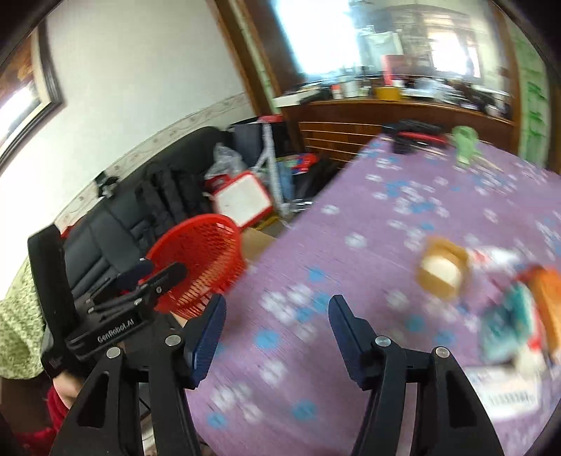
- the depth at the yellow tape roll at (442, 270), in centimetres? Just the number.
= 20.5
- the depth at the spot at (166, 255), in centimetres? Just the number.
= 39.6
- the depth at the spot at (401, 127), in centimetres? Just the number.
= 46.9
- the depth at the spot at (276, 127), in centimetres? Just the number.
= 107.5
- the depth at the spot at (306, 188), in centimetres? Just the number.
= 96.1
